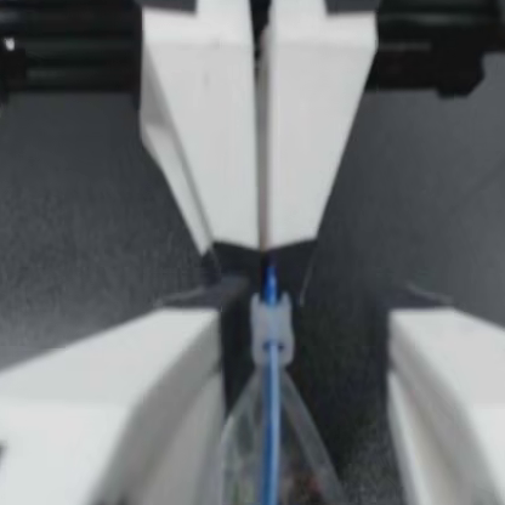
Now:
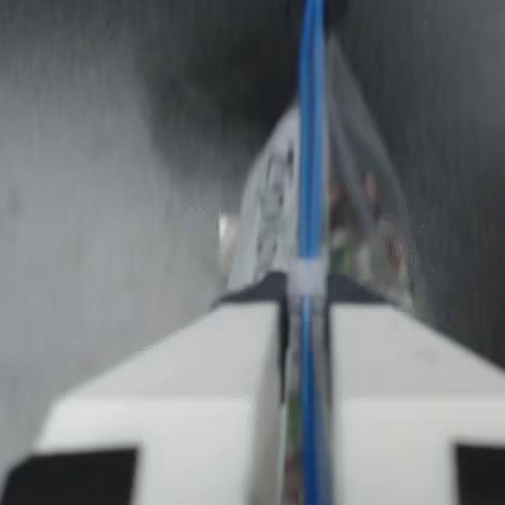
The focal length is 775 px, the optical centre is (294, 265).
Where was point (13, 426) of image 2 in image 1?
out of view
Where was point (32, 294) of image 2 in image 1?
out of view
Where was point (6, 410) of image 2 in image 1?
out of view
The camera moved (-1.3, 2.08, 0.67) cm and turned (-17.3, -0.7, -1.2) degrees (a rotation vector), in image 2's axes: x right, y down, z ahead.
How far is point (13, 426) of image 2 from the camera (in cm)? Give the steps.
In image 1: out of view, so can't triangulate
Depth: about 28.5 cm
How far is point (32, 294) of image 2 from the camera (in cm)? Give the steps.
In image 1: out of view, so can't triangulate
Depth: about 29.6 cm
